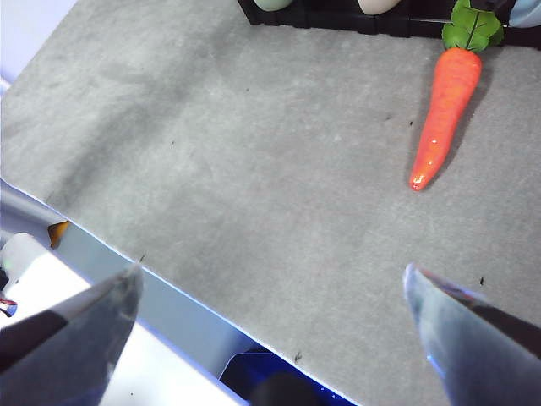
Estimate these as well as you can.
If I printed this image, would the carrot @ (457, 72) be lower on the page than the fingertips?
No.

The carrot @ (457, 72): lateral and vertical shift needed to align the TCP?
0.164 m to the right; 0.056 m up.

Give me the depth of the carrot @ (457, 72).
Approx. 0.347 m.

